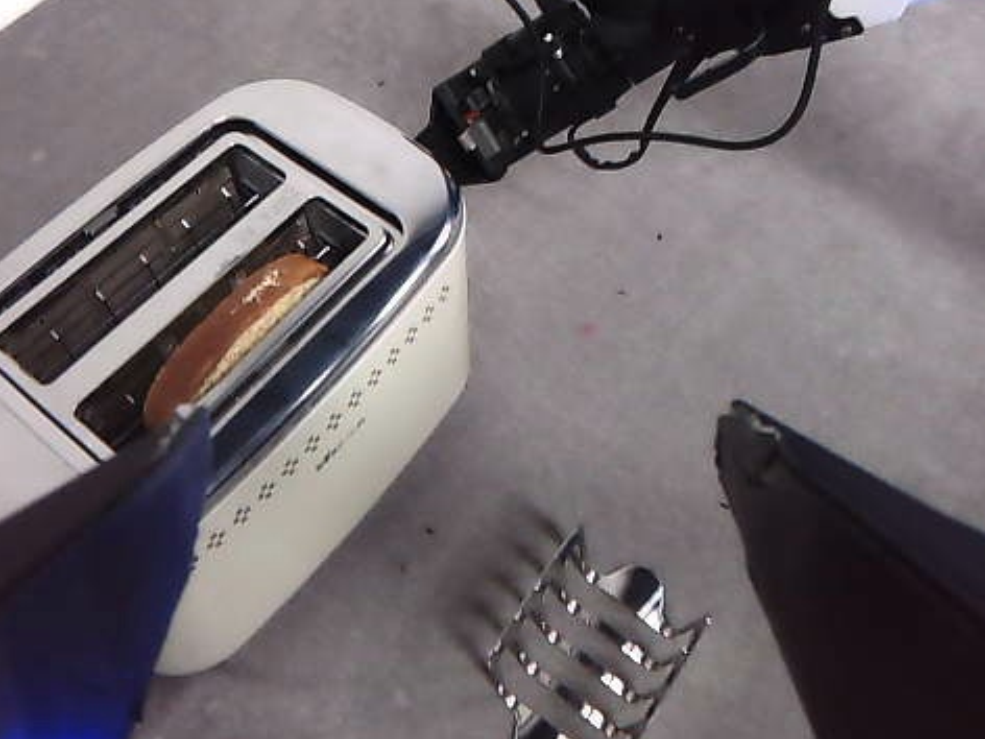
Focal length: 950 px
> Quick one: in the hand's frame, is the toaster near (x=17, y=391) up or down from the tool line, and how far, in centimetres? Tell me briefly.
Move 11.9 centimeters down.
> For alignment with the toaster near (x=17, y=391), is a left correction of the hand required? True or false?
True
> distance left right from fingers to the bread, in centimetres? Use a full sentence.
I need to move sideways to line up with the bread, and the move is 8.3 centimeters left.
